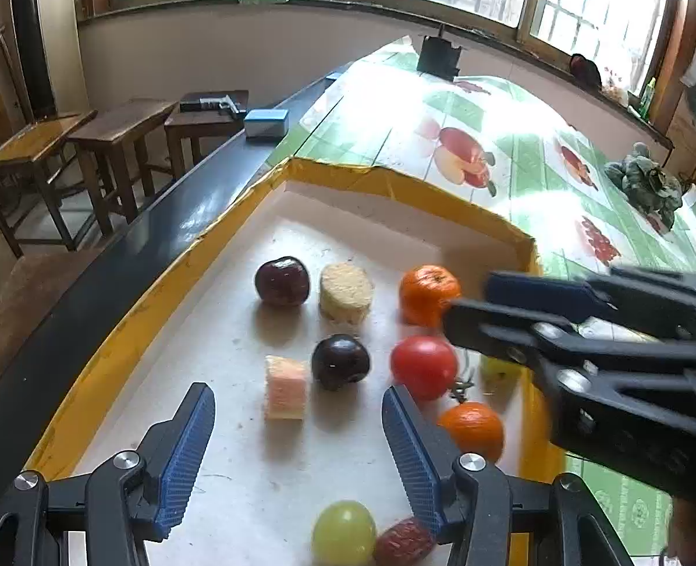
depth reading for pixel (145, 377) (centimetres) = 15.0
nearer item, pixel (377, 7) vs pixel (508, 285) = pixel (508, 285)
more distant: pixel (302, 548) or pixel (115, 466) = pixel (302, 548)
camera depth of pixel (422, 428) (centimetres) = 9.2
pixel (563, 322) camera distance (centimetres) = 10.2
